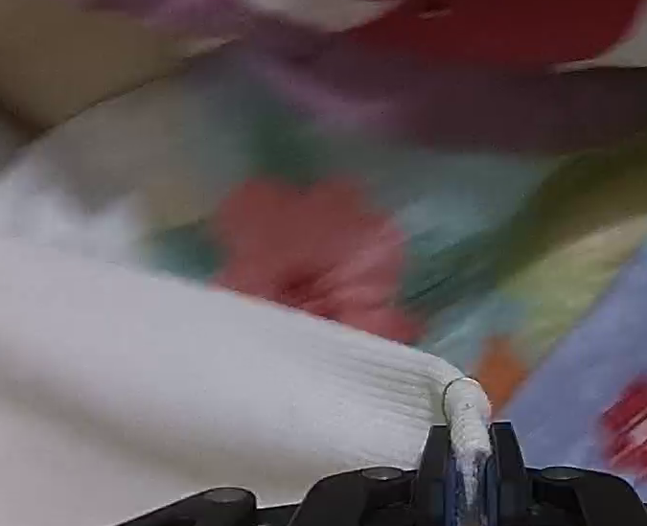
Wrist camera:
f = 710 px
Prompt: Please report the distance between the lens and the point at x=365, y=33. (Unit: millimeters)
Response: 308 millimeters

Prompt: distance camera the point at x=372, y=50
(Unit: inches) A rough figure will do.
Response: 12 inches

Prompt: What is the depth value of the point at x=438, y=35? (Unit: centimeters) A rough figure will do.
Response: 30 centimeters

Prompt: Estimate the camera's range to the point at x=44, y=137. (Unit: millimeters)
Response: 468 millimeters

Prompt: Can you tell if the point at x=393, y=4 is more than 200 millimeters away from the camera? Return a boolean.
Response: True

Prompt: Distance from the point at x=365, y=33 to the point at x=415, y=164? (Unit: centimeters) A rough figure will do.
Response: 8 centimeters

